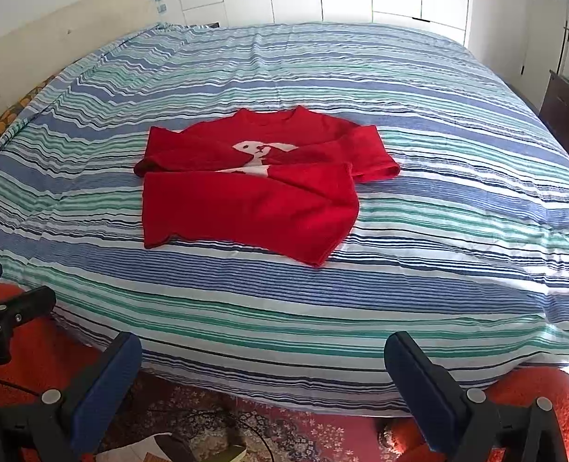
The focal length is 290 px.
please estimate depth for the white motif near (x=257, y=155)
Options: 31.0 cm | 87.9 cm | 148.0 cm | 52.2 cm
52.2 cm
The point at (x=422, y=345) closer than the point at (x=268, y=173)?
Options: Yes | No
Yes
What's the depth of the point at (x=57, y=133) in this frame?
Options: 63.5 cm | 103.2 cm
63.5 cm
How far does the point at (x=314, y=207) lie from the point of view of this shot?
Options: 72.9 cm | 128.3 cm | 41.4 cm | 225.6 cm
41.4 cm
Straight-line distance, the point at (x=268, y=173) to the white motif near (x=257, y=155)?
Options: 8.7 cm | 5.4 cm | 2.1 cm | 3.3 cm
8.7 cm
Estimate how far from the lens the point at (x=461, y=302) is.
Options: 18.0 cm | 50.6 cm | 10.7 cm | 30.2 cm
30.2 cm
Say the depth of the point at (x=121, y=203).
Options: 30.1 cm | 47.5 cm | 118.4 cm | 75.0 cm
47.5 cm
